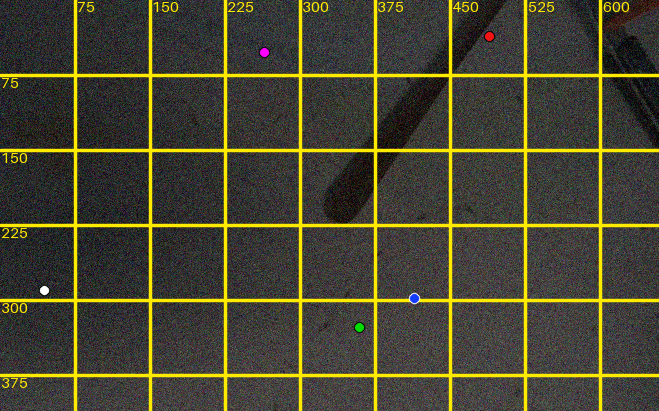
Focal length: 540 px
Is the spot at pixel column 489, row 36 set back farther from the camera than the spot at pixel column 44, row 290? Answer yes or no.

Yes

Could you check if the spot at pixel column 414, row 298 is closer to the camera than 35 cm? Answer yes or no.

Yes

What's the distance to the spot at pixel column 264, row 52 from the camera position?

The camera is 17.7 cm from the spot at pixel column 264, row 52.

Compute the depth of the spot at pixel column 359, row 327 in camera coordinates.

I'd say 18.5 cm.

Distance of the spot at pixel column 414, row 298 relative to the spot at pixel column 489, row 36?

Estimated: 9.8 cm.

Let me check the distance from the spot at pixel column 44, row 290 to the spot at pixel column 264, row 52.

Looks like 9.4 cm.

